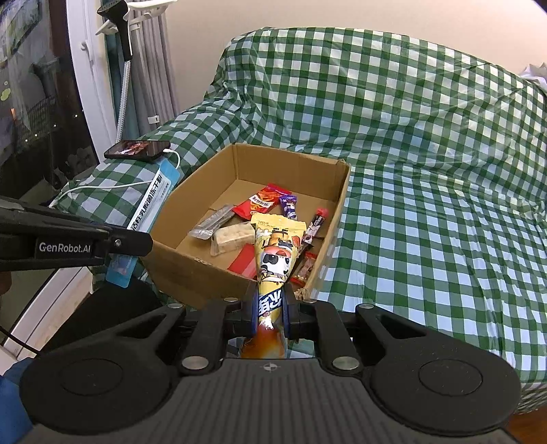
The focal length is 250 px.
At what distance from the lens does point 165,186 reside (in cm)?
20.3

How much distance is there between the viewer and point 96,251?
0.129m

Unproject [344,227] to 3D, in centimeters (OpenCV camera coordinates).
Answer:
(16.1, -0.1, 54.8)

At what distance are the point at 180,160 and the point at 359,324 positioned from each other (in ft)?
1.778

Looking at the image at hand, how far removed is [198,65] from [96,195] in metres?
0.880

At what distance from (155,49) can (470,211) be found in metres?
1.327

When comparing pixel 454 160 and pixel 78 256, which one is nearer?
pixel 78 256

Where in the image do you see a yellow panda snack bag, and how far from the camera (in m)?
(277, 252), 0.146 m

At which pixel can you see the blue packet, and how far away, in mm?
[154, 205], 195 mm

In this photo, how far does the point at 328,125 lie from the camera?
75.0 centimetres

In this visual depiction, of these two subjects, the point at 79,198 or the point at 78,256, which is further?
the point at 79,198

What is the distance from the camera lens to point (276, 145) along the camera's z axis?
0.792 metres

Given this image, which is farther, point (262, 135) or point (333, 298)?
point (262, 135)

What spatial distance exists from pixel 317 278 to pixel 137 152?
447mm

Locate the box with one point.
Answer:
(337,201)

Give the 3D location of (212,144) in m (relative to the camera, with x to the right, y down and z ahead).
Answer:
(-0.156, -0.221, 0.644)

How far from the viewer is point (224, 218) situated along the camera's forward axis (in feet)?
1.619

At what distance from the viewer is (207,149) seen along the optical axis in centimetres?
61.6

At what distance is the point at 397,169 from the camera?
69.8 cm

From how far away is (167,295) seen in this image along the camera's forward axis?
42.5 cm
